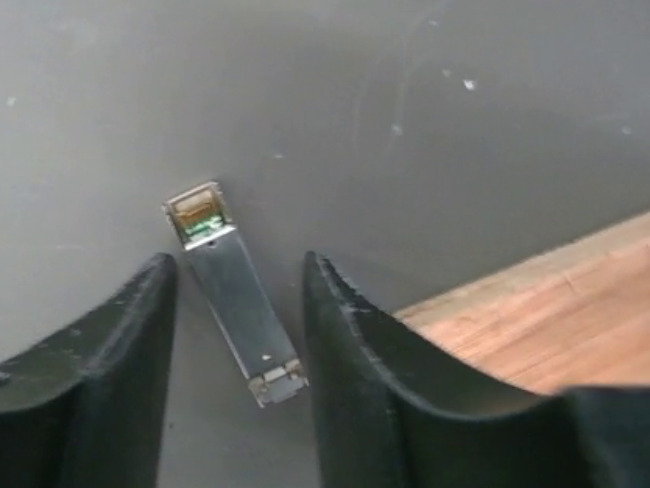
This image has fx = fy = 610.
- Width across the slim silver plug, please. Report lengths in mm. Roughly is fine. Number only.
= 14
